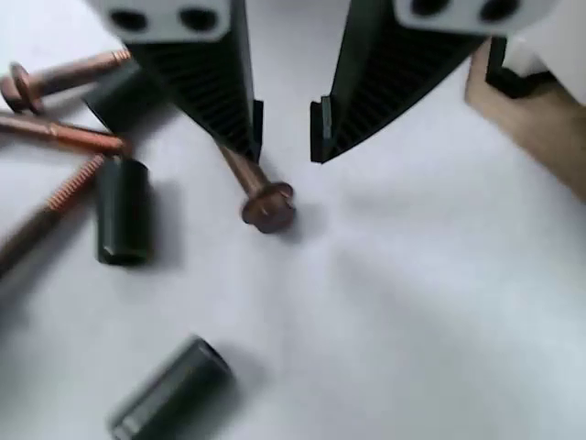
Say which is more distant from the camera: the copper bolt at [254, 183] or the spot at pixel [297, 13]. the spot at pixel [297, 13]
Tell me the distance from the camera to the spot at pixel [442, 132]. approximately 16.7 centimetres
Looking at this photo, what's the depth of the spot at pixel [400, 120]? approximately 17.1 centimetres
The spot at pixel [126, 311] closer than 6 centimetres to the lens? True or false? false
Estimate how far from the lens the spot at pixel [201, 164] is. approximately 17.1 centimetres
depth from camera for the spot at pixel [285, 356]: approximately 14.1 centimetres
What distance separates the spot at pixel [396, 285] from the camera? approximately 14.6 centimetres
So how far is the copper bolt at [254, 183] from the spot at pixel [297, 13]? approximately 9.9 centimetres
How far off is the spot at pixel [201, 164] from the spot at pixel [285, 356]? approximately 8.3 centimetres
